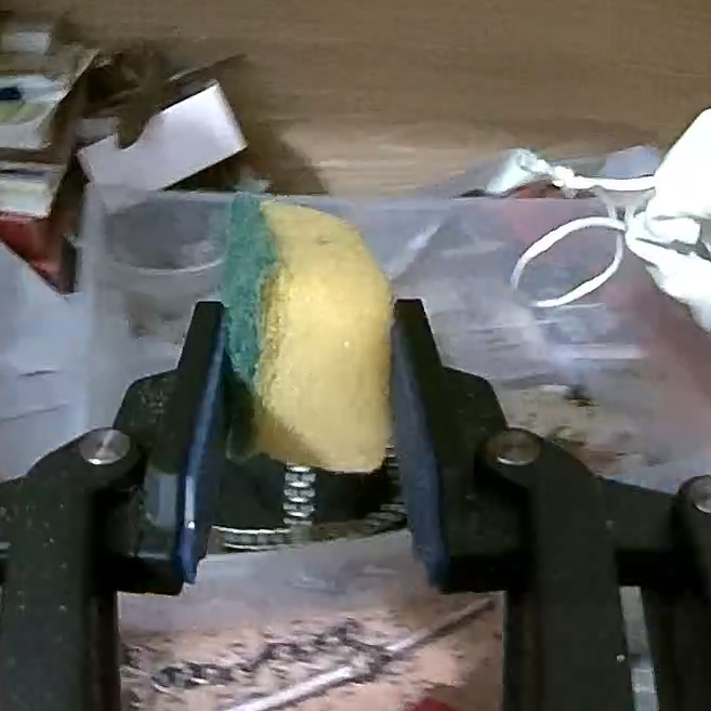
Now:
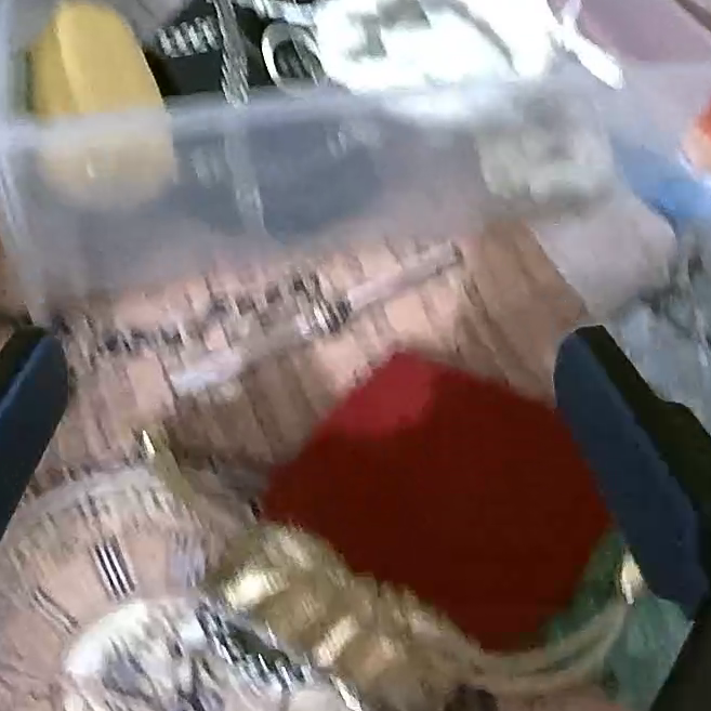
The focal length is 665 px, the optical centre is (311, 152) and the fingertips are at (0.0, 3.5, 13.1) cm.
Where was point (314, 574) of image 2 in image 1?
out of view
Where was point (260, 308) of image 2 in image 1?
[307, 655]
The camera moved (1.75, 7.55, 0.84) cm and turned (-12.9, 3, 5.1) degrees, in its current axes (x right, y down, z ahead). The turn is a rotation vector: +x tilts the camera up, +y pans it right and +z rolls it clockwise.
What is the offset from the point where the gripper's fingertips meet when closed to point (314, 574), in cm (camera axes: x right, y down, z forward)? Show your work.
Match in image 1: out of view, so can't triangulate
Depth by eye ≈ 12.0 cm
Right of the camera ≈ 0.1 cm
Down from the camera ≈ 8.9 cm
Offset = (right, down, depth) - fingertips = (0.1, 8.9, 12.0) - (0.0, 3.5, 13.1) = (0.1, 5.4, -1.1) cm
Is that point where the fingertips would close? no
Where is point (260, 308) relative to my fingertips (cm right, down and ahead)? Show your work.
Match in image 1: (307, 655)
Lens distortion: too large to triangulate
Depth by eye ≈ 20.0 cm
Right of the camera = (x - centre x) * depth / focal length = (260 - 311) * 20.0 / 665 = -1.5 cm
Down from the camera = (y - centre y) * depth / focal length = (308 - 152) * 20.0 / 665 = 4.7 cm
Offset = (right, down, depth) - fingertips = (-1.5, 4.7, 20.0) - (0.0, 3.5, 13.1) = (-1.5, 1.2, 6.9) cm
Is that point where the fingertips would close? no
